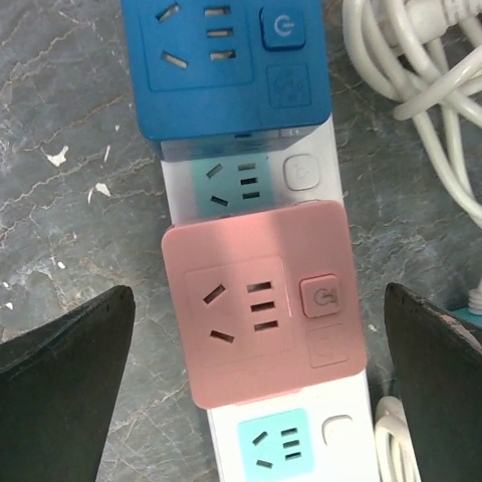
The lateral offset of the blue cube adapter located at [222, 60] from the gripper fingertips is 0.4 inches left.
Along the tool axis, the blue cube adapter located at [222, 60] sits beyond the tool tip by 1.6 inches.
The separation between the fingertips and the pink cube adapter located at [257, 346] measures 0.7 inches.
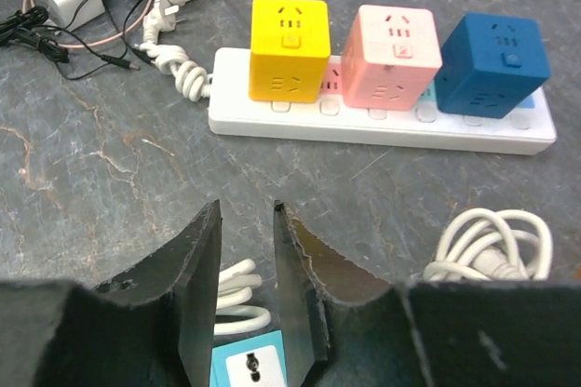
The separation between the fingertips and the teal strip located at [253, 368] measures 6.2 inches.
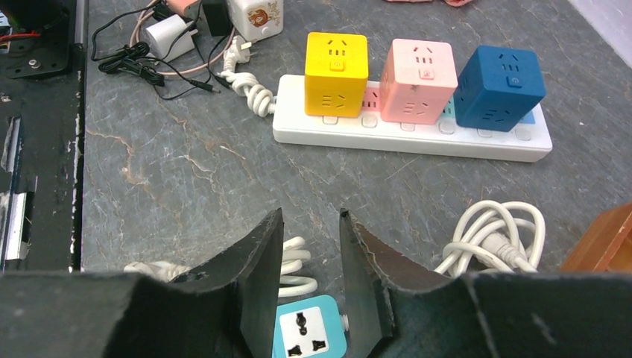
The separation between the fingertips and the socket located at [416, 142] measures 8.9 inches.
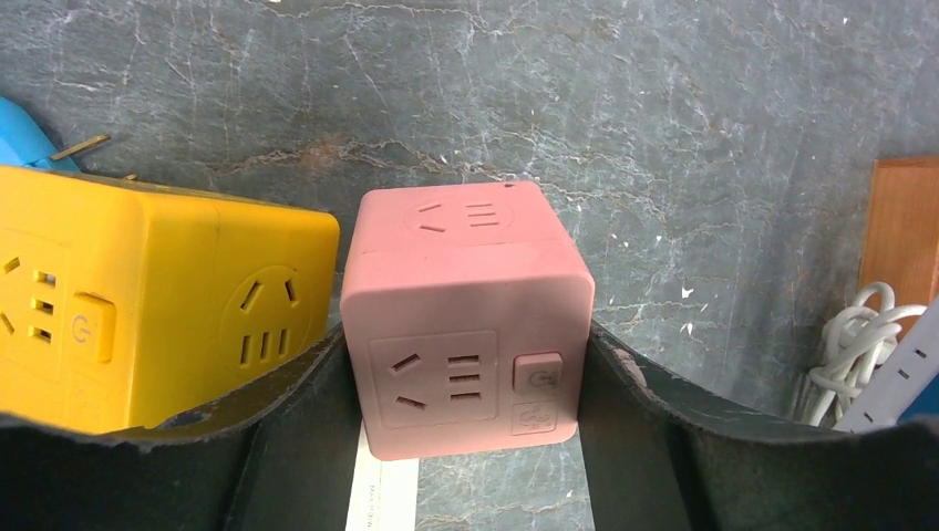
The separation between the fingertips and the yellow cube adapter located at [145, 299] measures 3.3 inches.
